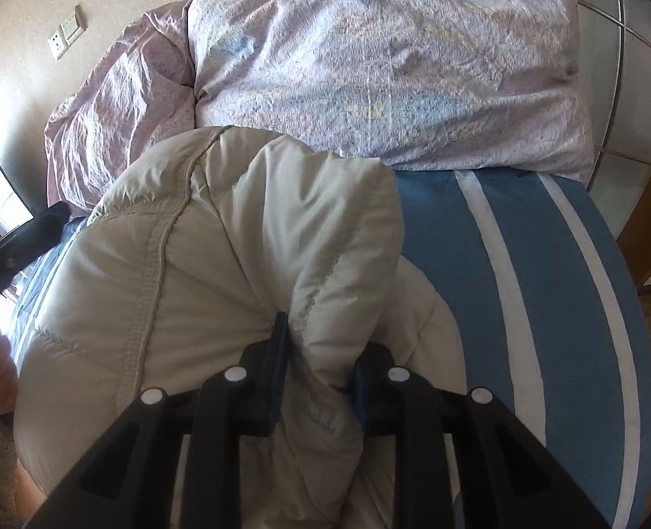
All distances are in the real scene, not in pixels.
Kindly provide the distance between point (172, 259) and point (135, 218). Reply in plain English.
My estimate is 0.043 m.

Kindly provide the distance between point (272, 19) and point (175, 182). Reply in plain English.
My estimate is 0.265 m.

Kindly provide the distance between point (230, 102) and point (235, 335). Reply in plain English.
My estimate is 0.331 m.

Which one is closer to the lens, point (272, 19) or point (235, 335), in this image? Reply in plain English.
Point (235, 335) sits closer.

